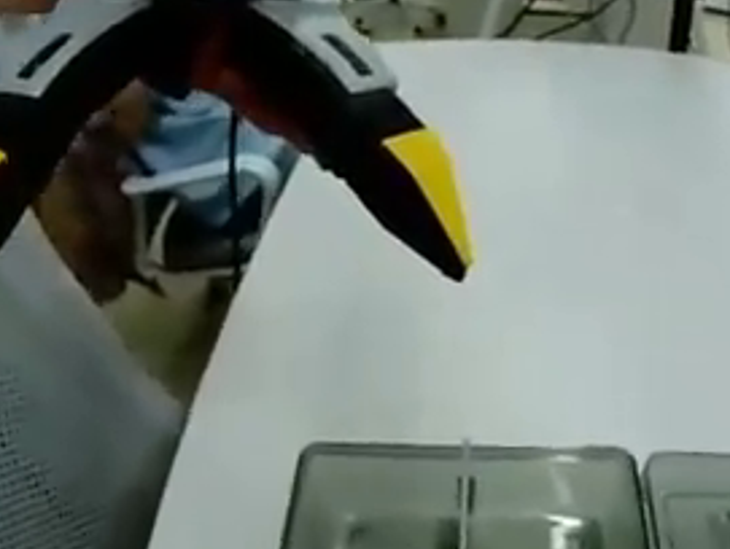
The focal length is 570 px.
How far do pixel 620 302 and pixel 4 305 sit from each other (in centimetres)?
30.4

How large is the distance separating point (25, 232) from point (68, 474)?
11.5cm

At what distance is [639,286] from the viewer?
0.297 m

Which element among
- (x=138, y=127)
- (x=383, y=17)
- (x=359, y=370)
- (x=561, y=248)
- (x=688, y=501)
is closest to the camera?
(x=688, y=501)

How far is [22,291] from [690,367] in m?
0.315

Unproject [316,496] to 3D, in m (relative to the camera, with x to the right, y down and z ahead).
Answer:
(-0.018, 0.076, 0.188)

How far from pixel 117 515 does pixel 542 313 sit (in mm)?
235

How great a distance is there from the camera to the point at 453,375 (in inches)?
10.43

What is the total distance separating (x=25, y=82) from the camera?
14.4cm

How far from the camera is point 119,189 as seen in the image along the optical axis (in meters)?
1.006

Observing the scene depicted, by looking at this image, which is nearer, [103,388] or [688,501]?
[688,501]

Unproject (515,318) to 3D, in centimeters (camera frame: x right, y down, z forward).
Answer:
(7.8, 2.2, 28.9)

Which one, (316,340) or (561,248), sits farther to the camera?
(561,248)

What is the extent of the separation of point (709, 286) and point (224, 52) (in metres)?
0.282

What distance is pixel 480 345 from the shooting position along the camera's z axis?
27.8 cm

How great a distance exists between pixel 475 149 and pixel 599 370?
0.786ft

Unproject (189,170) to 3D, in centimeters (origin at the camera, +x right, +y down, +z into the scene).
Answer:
(-28.5, -17.4, 89.1)

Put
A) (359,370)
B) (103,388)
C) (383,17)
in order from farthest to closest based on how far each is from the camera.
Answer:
(383,17) → (359,370) → (103,388)

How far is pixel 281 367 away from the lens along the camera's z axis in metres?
0.287

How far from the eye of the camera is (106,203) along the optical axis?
3.339ft

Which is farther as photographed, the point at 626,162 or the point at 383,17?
the point at 383,17

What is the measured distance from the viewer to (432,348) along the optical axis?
282 mm

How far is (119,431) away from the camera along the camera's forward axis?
9.60 inches
